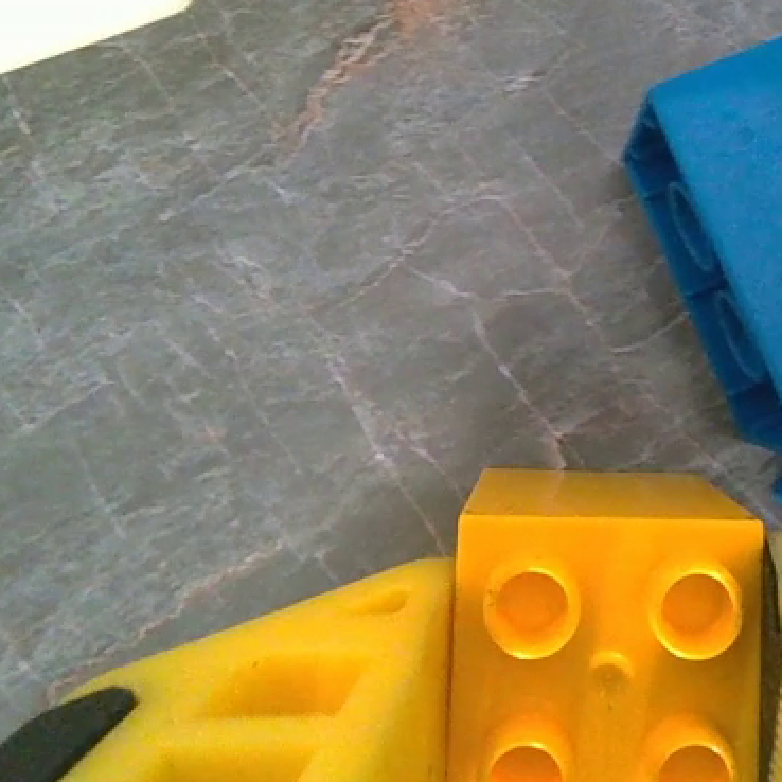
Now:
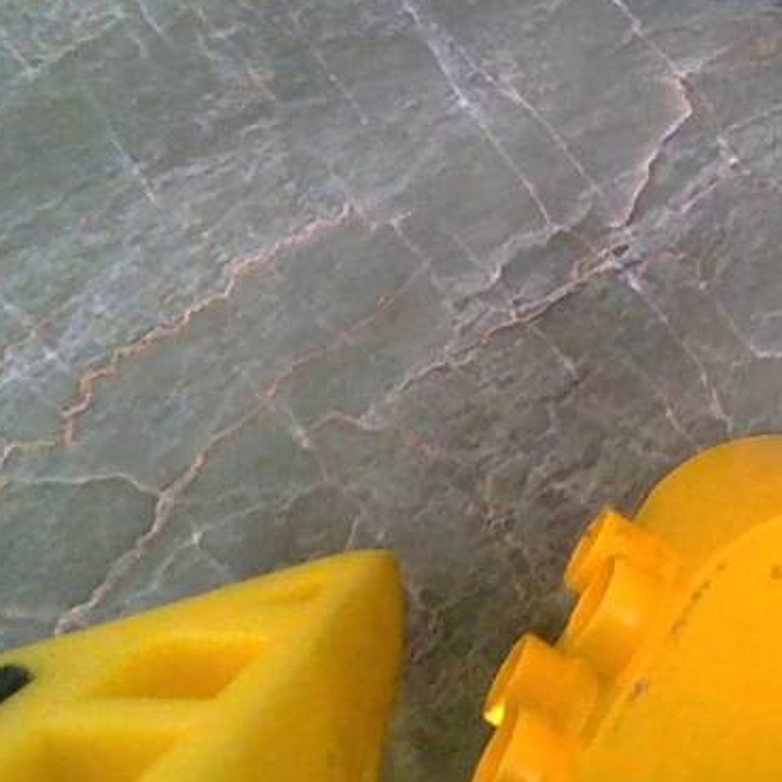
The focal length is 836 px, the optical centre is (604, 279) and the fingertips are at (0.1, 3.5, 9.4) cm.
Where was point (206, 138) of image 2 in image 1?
[168, 483]
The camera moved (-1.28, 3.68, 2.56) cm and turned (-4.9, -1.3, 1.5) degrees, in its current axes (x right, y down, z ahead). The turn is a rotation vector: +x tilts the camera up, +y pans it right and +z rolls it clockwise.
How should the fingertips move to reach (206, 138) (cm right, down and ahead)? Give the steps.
Match in image 1: (168, 483)
Lens distortion: small
Without the rotation = (168, 483) rotated by (4.9, 1.3, -1.5) degrees = (204, 417)
Disparity in y = 417 - 138 = 279 px
Pixels from centre = 417 - 279 = 138 px
Depth = (focal length · move down - pixels from centre · move ahead) / disparity = (836 · 3.68 - 138 · 2.56) / 279 = (3076.48 - 353.28) / 279 = 2723.2 / 279 = 9.8 cm
Right of the camera = (x - centre x) · depth / focal length = (206 - 604) · 9.8 / 836 = -4.7 cm
Down from the camera = (y - centre y) · depth / focal length = (138 - 279) · 9.8 / 836 = -1.7 cm
From the fingertips = (right, down, depth) - fingertips = (-4.7, -1.7, 9.8) - (0.1, 3.5, 9.4) = (-4.8, -5.2, 0.4) cm
Would the fingertips close on that exact spot? no
